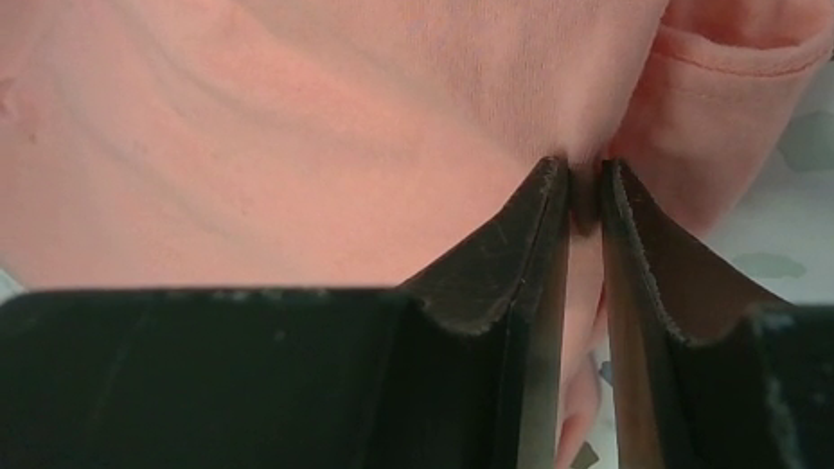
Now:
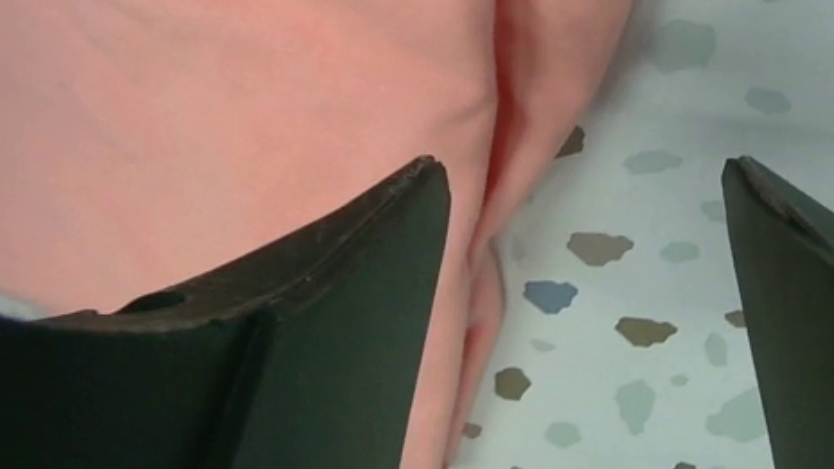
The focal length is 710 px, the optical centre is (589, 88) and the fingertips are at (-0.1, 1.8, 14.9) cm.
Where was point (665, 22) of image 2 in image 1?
[805, 112]
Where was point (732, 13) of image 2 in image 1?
out of view
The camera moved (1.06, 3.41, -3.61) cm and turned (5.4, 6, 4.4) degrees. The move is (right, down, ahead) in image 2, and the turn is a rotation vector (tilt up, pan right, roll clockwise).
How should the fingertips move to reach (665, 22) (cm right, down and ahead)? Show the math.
Match in image 1: (805, 112)
Lens distortion: small
Corrected for the turn = (805, 112) rotated by (-5.4, -6, -4.4) degrees = (731, 164)
Shift in y = 164 − 22 = 142 px
Pixels from centre = 164 − 88 = 76 px
Depth = (focal length × move down − pixels from centre × move ahead) / shift = (710 × 3.41 − 76 × (-3.61)) / 142 = (2421.1 − (-274.36)) / 142 = 2695.46 / 142 = 19.0 cm
Right of the camera = (x − centre x) × depth / focal length = (665 − 589) × 19.0 / 710 = 2.0 cm
Down from the camera = (y − centre y) × depth / focal length = (22 − 88) × 19.0 / 710 = -1.8 cm
Offset = (right, down, depth) − fingertips = (2.0, -1.8, 19.0) − (-0.1, 1.8, 14.9) = (2.1, -3.6, 4.1) cm
Between the fingers? no
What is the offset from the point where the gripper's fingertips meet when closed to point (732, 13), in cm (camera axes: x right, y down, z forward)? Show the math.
Match in image 1: out of view, so can't triangulate
Depth by eye ≈ 18.3 cm
Right of the camera = (x − centre x) × depth / focal length = (732 − 589) × 18.3 / 710 = 3.7 cm
Down from the camera = (y − centre y) × depth / focal length = (13 − 88) × 18.3 / 710 = -1.9 cm
Offset = (right, down, depth) − fingertips = (3.7, -1.9, 18.3) − (-0.1, 1.8, 14.9) = (3.8, -3.7, 3.4) cm
Between the fingers? no
